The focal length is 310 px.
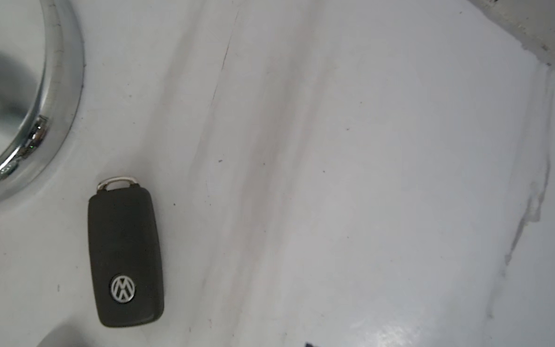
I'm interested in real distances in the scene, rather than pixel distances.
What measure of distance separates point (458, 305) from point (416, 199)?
0.051 metres

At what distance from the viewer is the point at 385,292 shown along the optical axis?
0.171 m

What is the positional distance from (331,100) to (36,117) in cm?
15.4

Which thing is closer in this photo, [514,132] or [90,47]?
[90,47]

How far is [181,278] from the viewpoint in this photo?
0.158 m

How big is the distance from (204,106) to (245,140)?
0.029 metres

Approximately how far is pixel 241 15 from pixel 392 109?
0.308 ft

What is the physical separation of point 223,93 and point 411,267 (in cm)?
12.8

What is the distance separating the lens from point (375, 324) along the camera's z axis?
168 mm

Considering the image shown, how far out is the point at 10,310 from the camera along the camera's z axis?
143mm

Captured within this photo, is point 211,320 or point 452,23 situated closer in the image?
point 211,320

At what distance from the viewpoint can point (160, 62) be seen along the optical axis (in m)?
0.169

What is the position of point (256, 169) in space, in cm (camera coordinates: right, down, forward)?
(-1.3, -0.2, 16.9)

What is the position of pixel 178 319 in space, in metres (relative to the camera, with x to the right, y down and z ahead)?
(-0.052, 0.072, 0.155)

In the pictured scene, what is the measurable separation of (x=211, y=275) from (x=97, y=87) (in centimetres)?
11.7

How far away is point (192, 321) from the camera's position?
15.6 centimetres

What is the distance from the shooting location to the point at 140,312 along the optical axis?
14.0 centimetres

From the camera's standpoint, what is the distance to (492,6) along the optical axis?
19.8 cm

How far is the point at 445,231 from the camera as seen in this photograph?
0.178 meters

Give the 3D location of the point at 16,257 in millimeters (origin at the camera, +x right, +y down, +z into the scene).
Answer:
(-145, 44, 147)

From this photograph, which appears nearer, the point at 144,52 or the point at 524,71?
the point at 144,52
